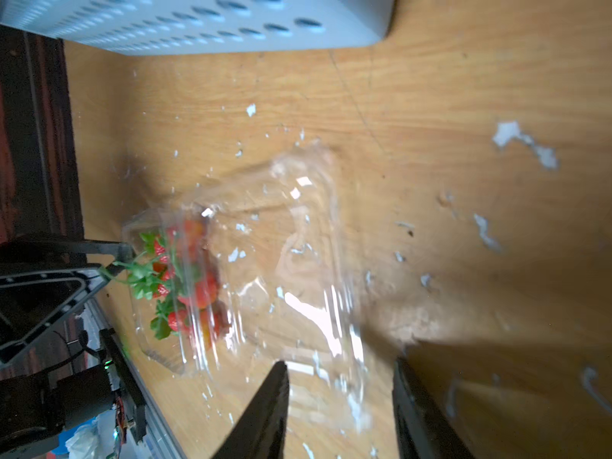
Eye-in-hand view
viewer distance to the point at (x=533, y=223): 0.061m
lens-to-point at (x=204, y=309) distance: 0.180m
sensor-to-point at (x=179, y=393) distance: 0.272m
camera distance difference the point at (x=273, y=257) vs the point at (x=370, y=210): 0.044m
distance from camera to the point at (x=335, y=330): 0.113m
